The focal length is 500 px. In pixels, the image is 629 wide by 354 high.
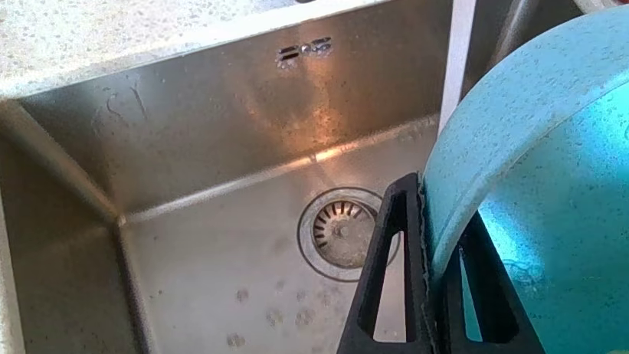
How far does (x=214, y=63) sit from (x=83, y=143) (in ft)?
0.464

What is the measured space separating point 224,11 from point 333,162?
0.769 ft

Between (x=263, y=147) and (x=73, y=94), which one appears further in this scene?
(x=263, y=147)

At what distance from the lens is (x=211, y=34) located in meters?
0.434

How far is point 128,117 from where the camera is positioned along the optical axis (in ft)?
1.549

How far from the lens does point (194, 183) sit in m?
0.580

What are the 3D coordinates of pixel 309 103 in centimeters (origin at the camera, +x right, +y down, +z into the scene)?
(-0.4, -7.7, 53.7)

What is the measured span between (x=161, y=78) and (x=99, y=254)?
0.620 ft

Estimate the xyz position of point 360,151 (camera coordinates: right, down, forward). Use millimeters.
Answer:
(58, -32, 622)

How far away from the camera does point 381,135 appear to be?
62.7 centimetres

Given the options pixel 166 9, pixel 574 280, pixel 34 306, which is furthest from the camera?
pixel 166 9

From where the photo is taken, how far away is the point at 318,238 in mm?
569

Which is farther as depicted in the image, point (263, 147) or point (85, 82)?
point (263, 147)

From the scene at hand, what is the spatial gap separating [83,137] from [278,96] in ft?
0.588

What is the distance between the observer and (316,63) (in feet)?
1.616

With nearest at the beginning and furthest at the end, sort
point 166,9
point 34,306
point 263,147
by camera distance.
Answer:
point 34,306 → point 166,9 → point 263,147

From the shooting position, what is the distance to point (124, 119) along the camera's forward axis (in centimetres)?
47.1

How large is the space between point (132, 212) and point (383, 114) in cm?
30.7

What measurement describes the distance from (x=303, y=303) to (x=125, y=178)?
22.3 centimetres

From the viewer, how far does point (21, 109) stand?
0.424 metres

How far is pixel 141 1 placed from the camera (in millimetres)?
447

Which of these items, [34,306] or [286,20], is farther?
[286,20]

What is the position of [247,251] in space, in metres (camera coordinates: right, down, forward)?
(-0.073, 0.083, 0.565)
